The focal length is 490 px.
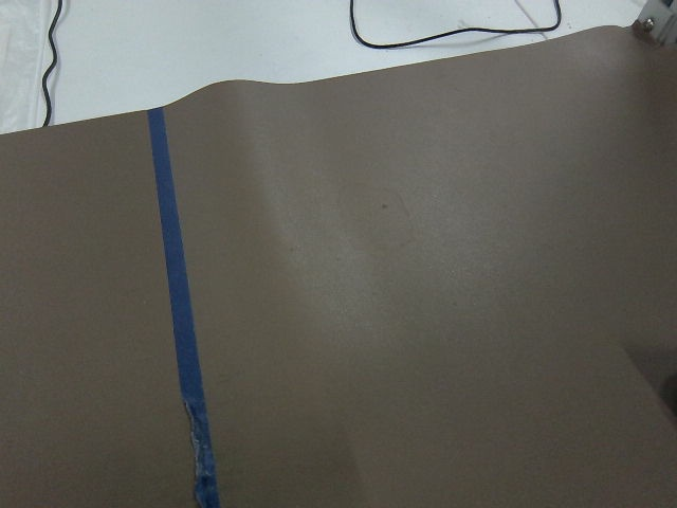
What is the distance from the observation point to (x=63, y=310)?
0.815 ft

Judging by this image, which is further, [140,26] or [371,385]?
[140,26]

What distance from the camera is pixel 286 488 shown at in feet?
0.683

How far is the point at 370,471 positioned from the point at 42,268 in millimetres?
198

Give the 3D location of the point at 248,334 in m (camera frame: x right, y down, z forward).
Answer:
(-0.045, 0.039, 0.244)

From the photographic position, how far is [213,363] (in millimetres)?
236

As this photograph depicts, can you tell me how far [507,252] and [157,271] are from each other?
19.1cm

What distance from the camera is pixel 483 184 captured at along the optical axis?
299 mm

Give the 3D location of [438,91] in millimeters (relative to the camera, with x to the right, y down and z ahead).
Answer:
(69, -115, 342)

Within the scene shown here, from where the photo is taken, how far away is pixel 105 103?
0.479 m

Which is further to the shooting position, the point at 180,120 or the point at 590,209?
the point at 180,120

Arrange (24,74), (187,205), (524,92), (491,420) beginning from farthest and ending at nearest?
(24,74)
(524,92)
(187,205)
(491,420)

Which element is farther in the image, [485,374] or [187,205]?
[187,205]

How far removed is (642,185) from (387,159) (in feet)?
0.515

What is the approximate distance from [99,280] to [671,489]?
28.7 cm

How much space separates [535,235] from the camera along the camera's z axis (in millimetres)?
280

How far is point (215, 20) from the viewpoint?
55.2 centimetres

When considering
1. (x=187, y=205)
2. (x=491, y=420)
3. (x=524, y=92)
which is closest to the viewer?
(x=491, y=420)

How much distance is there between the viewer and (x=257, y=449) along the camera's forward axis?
21.6 cm

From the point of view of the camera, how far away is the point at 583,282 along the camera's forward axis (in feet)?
0.869

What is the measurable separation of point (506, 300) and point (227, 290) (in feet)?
0.477

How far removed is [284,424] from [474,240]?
0.469ft

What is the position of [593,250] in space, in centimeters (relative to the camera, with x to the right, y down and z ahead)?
(14.3, -0.4, 27.6)
